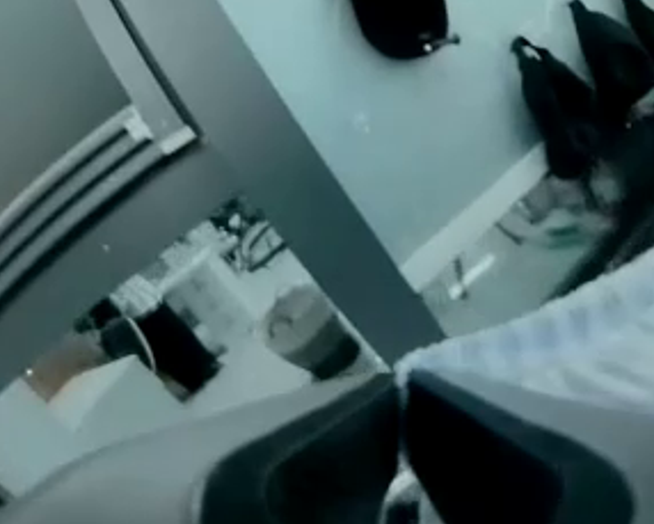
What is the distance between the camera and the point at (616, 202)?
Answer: about 0.698 metres
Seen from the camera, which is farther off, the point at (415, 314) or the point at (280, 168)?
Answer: the point at (415, 314)
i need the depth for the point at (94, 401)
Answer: about 0.579 metres
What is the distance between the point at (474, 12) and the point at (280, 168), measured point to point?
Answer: about 0.407 metres
